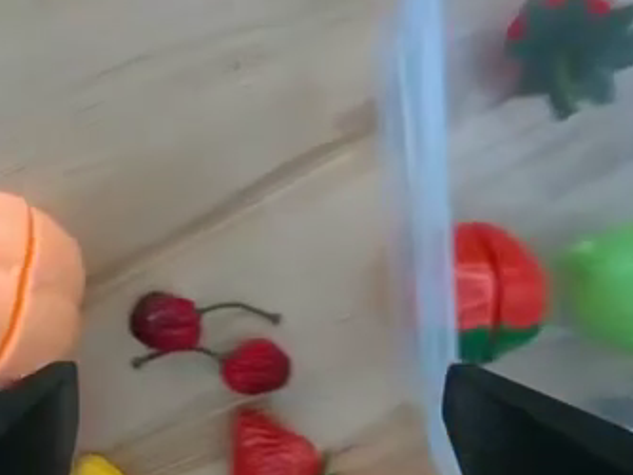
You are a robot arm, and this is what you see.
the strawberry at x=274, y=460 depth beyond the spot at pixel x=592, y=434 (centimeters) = 12
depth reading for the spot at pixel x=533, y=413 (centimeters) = 9
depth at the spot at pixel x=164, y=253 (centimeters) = 21
